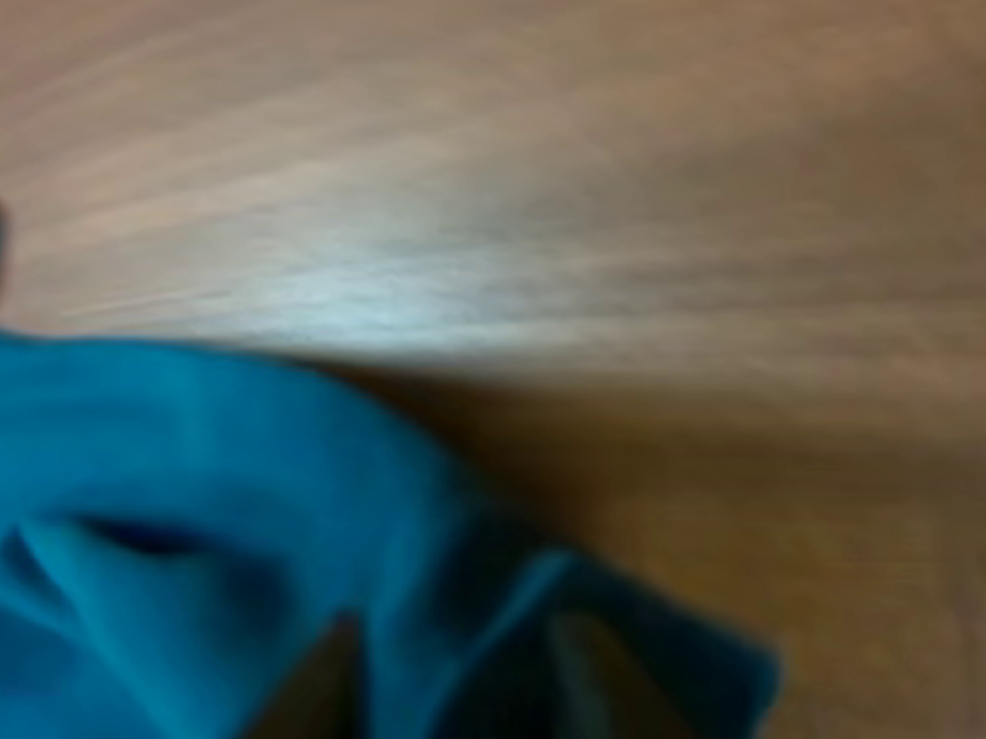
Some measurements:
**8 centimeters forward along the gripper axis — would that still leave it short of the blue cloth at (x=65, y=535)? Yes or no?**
yes

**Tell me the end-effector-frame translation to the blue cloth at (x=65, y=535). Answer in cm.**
left 16.0, down 13.7 and forward 19.5

